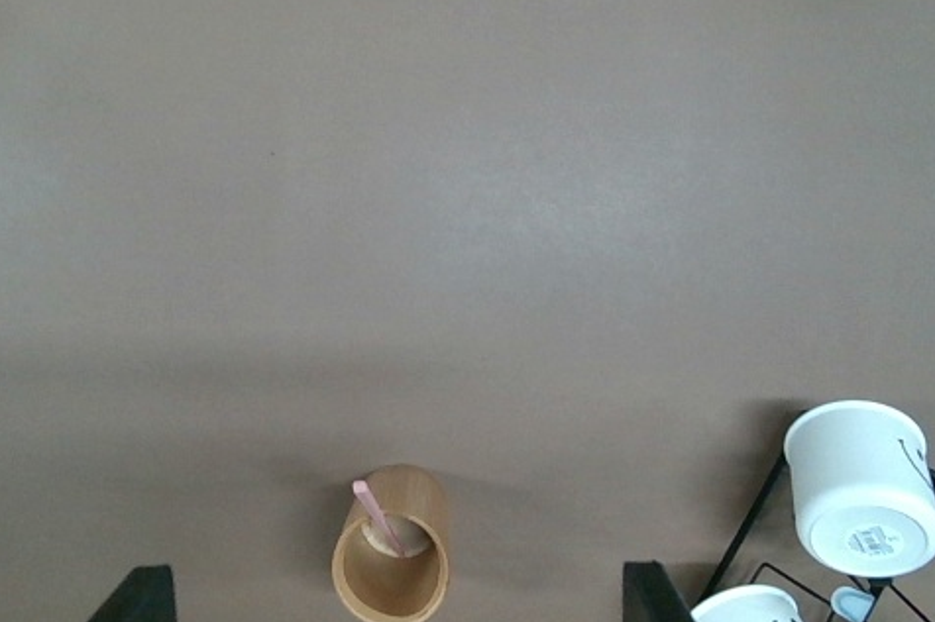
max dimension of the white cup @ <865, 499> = 4.8 inches
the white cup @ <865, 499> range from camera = 19.2 inches
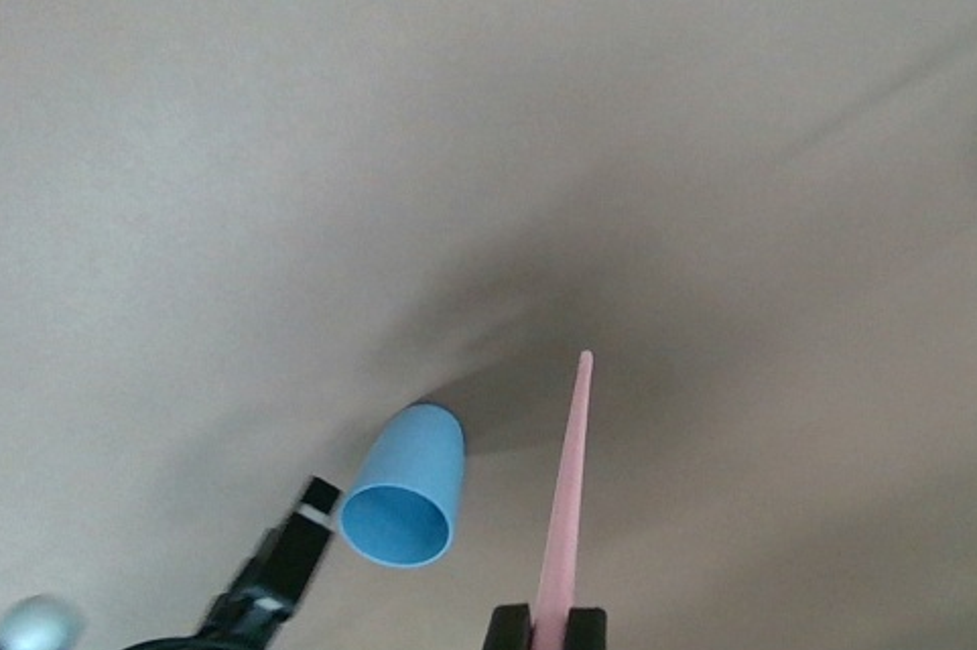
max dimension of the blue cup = 4.7 inches
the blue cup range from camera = 21.9 inches
